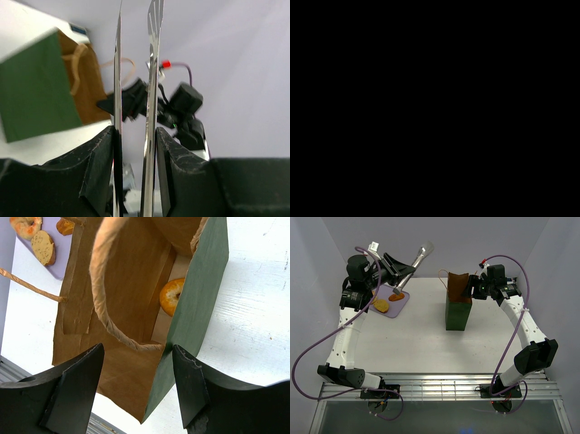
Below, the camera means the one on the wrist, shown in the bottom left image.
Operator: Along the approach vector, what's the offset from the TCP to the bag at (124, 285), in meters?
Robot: Something like 0.118 m.
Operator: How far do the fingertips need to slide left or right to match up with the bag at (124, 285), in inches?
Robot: Close to 0.9 in left.
